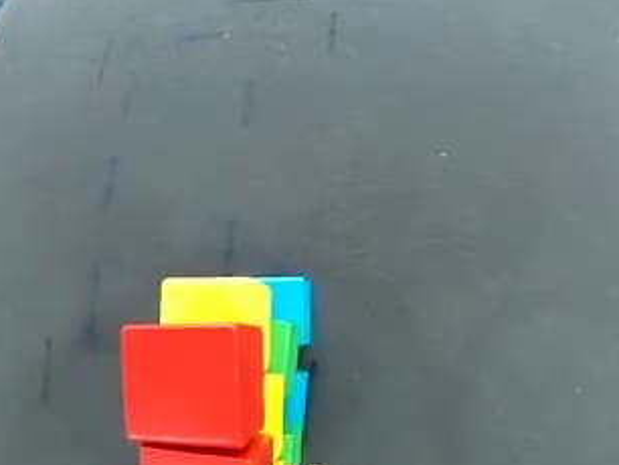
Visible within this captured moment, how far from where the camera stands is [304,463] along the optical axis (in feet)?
0.629

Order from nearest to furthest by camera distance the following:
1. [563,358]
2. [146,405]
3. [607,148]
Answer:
[146,405], [563,358], [607,148]

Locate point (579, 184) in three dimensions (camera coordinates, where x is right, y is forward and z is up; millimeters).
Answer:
(159, 216, 35)

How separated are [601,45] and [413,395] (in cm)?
28.5

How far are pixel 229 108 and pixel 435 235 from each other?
0.140 m

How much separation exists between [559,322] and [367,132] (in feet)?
0.487

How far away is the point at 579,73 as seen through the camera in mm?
236

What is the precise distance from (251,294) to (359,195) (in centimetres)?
10.9

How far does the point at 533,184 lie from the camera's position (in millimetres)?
219

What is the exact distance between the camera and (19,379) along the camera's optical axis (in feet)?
0.712

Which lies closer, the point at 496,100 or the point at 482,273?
the point at 482,273

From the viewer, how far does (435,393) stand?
19.5 cm

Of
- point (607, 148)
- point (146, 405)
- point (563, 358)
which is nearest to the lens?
point (146, 405)

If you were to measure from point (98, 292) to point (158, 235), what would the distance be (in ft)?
0.164

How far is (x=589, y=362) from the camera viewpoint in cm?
19.0

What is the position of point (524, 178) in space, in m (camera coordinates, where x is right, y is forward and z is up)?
(0.121, 0.220, 0.035)

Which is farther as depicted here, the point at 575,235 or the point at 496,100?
the point at 496,100

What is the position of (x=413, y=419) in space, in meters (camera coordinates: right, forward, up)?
(0.053, 0.193, -0.092)

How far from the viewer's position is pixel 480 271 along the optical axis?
20.9 centimetres

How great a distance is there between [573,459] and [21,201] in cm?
38.5

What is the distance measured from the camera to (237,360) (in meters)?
0.097

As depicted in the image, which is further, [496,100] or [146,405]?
[496,100]

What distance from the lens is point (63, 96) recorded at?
26.8 cm
